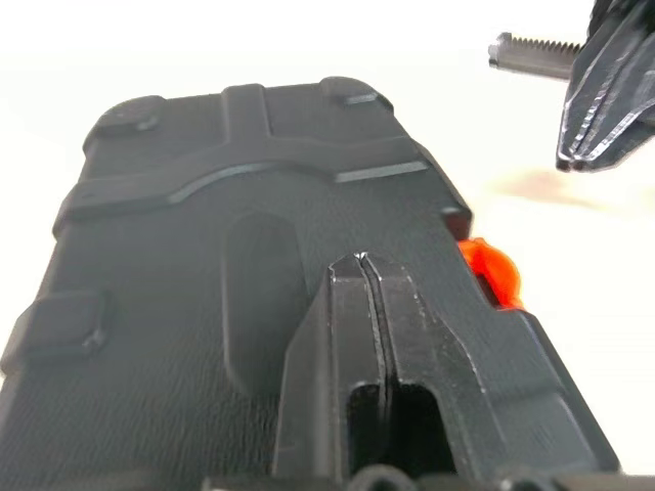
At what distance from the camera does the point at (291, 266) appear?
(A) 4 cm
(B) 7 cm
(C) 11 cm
(C) 11 cm

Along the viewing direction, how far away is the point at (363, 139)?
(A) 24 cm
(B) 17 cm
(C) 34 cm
(B) 17 cm

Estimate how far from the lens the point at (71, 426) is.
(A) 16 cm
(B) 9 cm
(B) 9 cm

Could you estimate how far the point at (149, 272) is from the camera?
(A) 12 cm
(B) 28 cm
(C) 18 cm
(A) 12 cm

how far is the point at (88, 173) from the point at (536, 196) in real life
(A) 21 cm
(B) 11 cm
(A) 21 cm

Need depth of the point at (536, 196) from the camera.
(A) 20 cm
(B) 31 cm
(A) 20 cm

